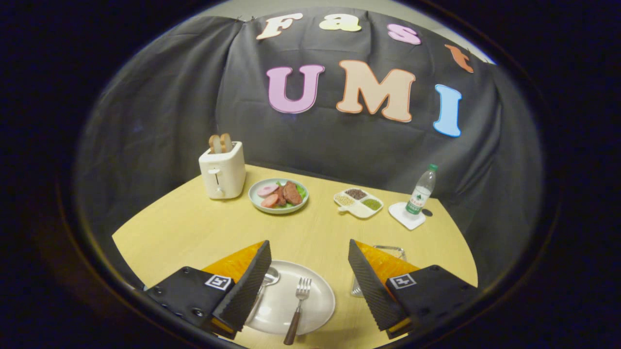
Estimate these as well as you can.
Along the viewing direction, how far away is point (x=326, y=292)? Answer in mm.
224 millimeters

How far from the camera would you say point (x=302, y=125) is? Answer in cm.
67.4 centimeters

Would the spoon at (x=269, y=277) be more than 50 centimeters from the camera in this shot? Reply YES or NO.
NO

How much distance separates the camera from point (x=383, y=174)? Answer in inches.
26.8 inches

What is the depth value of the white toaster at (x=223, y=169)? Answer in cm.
44.0 centimeters

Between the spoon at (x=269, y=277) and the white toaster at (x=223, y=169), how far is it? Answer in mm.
375 millimeters

